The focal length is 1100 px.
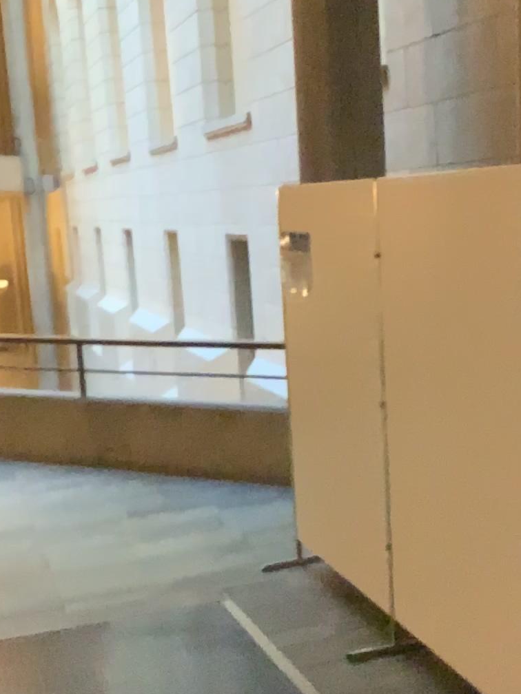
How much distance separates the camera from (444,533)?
13.0 ft

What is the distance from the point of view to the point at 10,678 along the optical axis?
172 inches

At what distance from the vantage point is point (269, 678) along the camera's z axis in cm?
417

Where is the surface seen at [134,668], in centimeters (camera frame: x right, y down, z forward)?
(-49, 127, 437)

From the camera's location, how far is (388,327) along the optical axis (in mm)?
4415

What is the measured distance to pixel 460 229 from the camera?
3.58m

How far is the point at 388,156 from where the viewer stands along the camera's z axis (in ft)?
14.2

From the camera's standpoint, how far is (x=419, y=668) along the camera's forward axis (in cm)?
430

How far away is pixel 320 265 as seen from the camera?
16.3 ft

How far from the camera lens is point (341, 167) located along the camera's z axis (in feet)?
15.8
